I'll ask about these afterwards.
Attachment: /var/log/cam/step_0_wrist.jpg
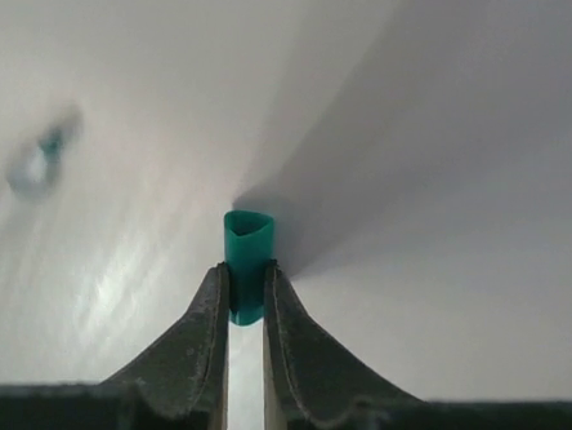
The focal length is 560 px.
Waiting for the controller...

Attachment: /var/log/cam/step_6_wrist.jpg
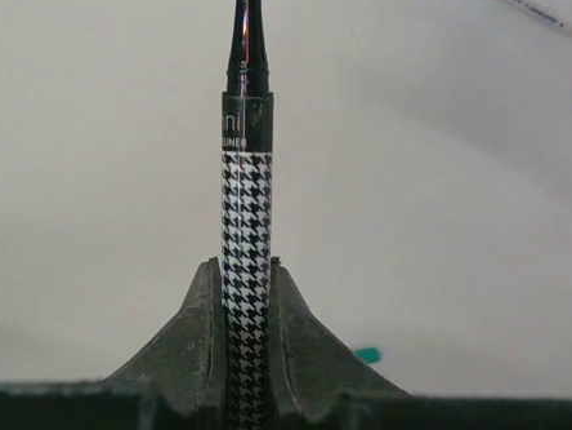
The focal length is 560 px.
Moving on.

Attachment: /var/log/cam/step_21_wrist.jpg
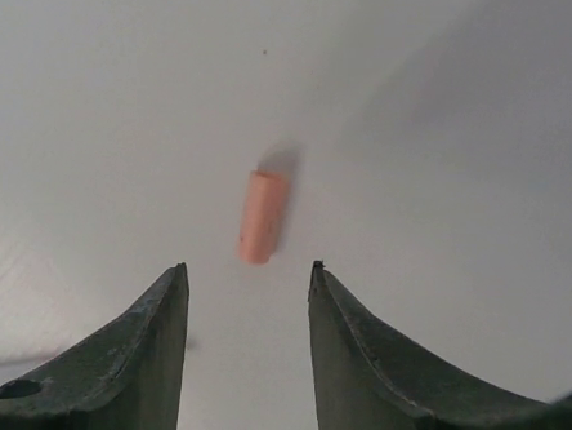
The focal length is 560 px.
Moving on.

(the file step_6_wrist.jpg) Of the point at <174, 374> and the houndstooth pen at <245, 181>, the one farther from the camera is the houndstooth pen at <245, 181>.
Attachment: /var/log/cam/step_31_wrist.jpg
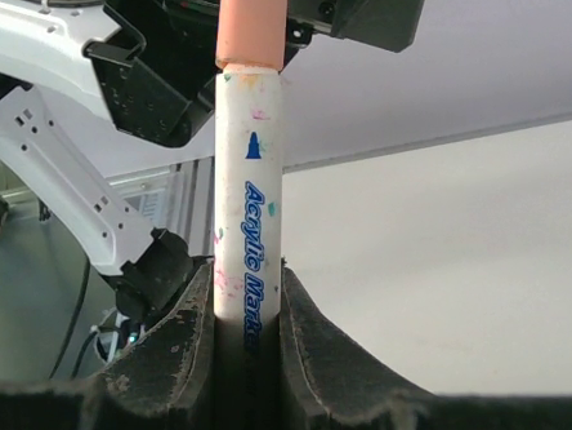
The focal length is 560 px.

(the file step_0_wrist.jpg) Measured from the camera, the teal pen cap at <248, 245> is 0.14 m away.
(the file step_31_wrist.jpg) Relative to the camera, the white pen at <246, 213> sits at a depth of 0.10 m.
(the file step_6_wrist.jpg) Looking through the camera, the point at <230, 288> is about 0.11 m away.
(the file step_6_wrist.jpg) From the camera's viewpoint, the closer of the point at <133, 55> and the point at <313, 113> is the point at <133, 55>.
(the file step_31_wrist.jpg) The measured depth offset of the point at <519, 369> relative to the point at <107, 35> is 0.24 m.
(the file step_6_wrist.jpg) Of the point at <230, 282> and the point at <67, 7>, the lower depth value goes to the point at <230, 282>.
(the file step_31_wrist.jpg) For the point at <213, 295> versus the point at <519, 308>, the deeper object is the point at <519, 308>.
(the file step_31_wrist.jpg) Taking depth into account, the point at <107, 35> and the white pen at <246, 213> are 0.25 m apart.
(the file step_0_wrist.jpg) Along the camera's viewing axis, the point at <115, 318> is 0.18 m out.
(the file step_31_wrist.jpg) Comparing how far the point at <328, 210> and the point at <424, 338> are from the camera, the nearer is the point at <424, 338>.
